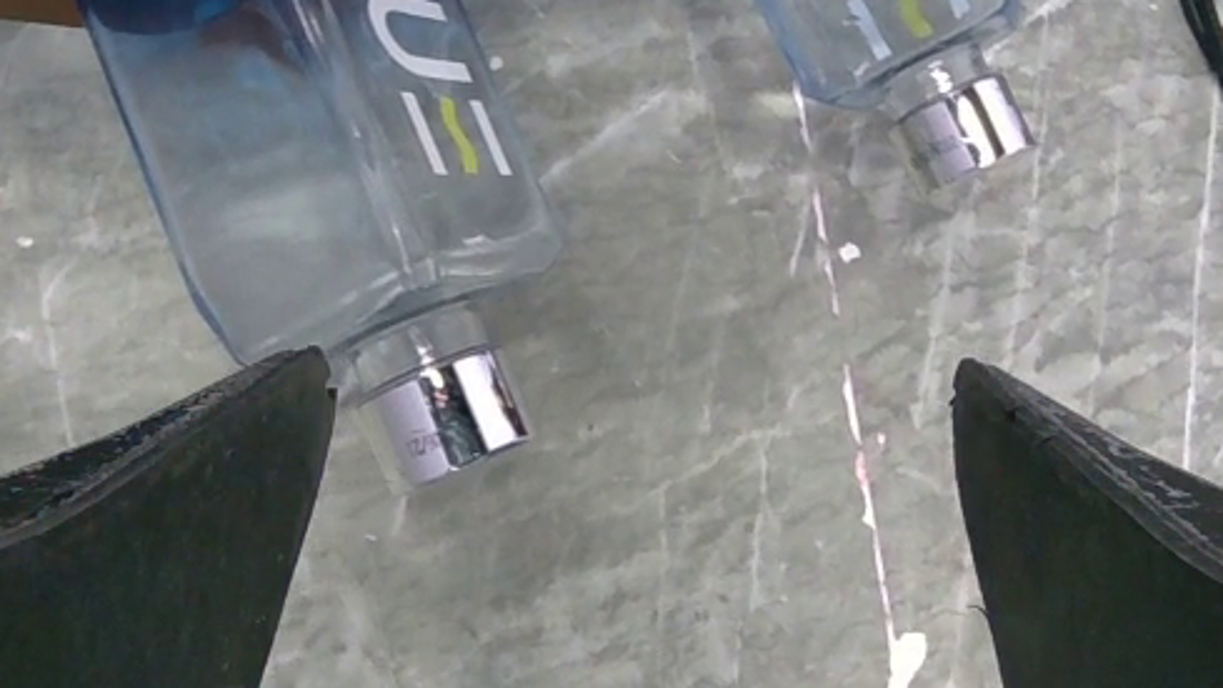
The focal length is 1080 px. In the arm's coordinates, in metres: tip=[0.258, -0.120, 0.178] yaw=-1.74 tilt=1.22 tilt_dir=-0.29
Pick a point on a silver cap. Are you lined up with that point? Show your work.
Silver cap: pixel (969, 133)
Where the gripper would land if lowered straight down: (461, 489)
Gap right in the image ≈ 0.111 m
Gap up in the image ≈ 0.088 m
Image right, in the arm's axes = (cos(yaw), sin(yaw)) = (cos(-1.74), sin(-1.74)) = (-0.168, -0.986)
Image up, in the arm's axes = (-sin(yaw), cos(yaw)) = (0.986, -0.168)
Move = gap right · image right + gap up · image up = 0.111 · (-0.168, -0.986) + 0.088 · (0.986, -0.168) = (0.068, -0.124) m
Goal = tip + move = (0.258, -0.120) + (0.068, -0.124) = (0.326, -0.244) m
Distance to move = √(0.068² + (-0.124)²) = 0.141 m
Lined up (within 0.02 m)? 0.141 ≥ 0.02, so no
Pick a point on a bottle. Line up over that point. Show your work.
Bottle: pixel (343, 178)
Where the gripper would land if lowered straight down: (461, 489)
Gap right in the image ≈ -0.042 m
Gap up in the image ≈ 0.049 m
Image right, in the arm's axes = (cos(yaw), sin(yaw)) = (cos(-1.74), sin(-1.74)) = (-0.168, -0.986)
Image up, in the arm's axes = (-sin(yaw), cos(yaw)) = (0.986, -0.168)
Move = gap right · image right + gap up · image up = -0.042 · (-0.168, -0.986) + 0.049 · (0.986, -0.168) = (0.055, 0.033) m
Goal = tip + move = (0.258, -0.120) + (0.055, 0.033) = (0.313, -0.087) m
Distance to move = √(0.055² + 0.033²) = 0.064 m
Lined up before the move (within 0.02 m)? 0.064 ≥ 0.02, so no
